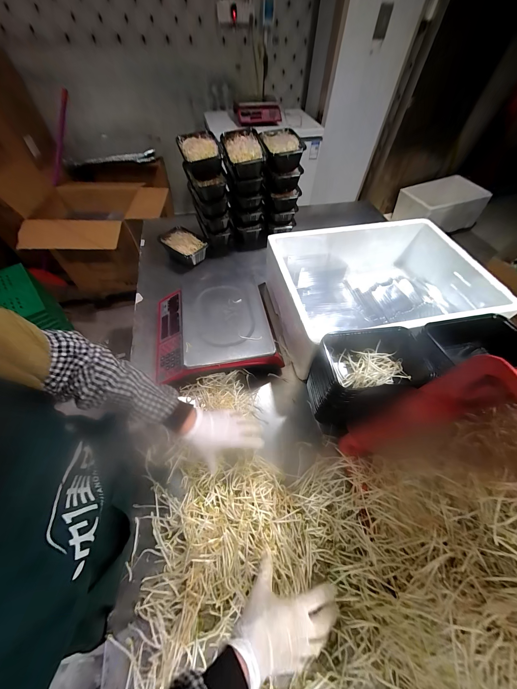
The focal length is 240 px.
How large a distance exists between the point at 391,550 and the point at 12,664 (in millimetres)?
496

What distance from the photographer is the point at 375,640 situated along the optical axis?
39.3cm

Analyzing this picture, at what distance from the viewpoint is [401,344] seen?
478 millimetres

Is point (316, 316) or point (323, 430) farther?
point (316, 316)

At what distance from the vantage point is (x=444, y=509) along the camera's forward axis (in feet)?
1.328

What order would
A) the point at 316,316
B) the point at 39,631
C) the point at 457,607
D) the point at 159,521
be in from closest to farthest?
the point at 39,631
the point at 457,607
the point at 159,521
the point at 316,316

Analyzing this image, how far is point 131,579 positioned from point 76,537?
303 mm

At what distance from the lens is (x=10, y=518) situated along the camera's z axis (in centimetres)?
19.4

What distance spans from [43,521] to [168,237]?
90.7 centimetres

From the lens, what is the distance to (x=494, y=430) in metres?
0.341

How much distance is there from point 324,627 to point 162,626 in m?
0.265

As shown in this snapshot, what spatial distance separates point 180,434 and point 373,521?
0.400 meters

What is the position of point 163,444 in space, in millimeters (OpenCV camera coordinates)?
(-220, 230, 551)

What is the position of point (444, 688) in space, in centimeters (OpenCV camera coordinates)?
(23.8, 44.2, 30.6)

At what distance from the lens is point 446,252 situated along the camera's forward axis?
2.389 ft

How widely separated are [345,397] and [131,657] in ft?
1.770

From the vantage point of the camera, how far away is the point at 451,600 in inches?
12.66

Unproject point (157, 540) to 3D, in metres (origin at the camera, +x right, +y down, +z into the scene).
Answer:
(-0.192, 0.375, 0.456)

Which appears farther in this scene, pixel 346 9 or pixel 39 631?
pixel 346 9

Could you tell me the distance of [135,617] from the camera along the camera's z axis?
0.401 meters

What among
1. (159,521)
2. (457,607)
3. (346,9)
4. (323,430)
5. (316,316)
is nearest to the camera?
(457,607)

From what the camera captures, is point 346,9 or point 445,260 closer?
point 445,260

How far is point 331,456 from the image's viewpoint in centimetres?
54.0
